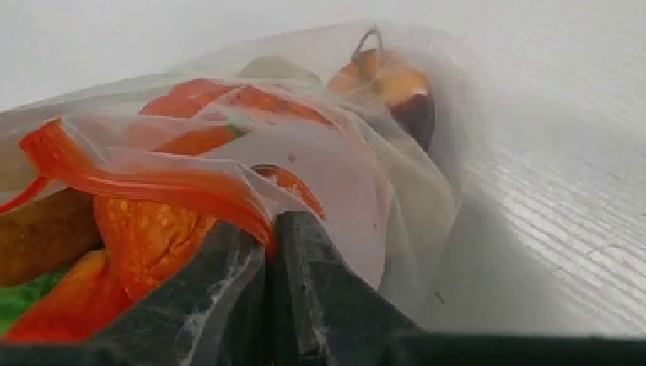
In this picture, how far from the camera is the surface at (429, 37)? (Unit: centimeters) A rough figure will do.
36
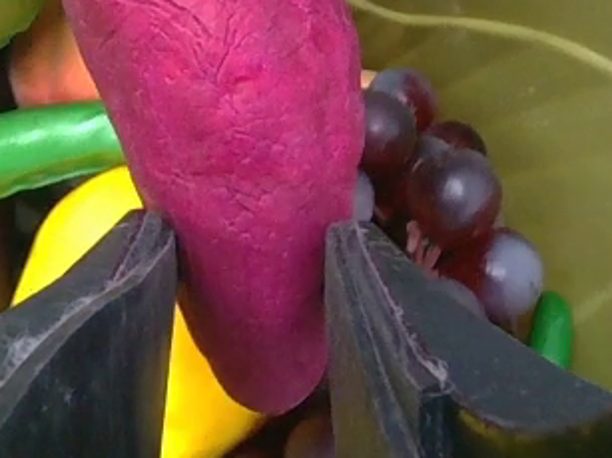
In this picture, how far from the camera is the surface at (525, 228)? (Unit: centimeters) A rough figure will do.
22
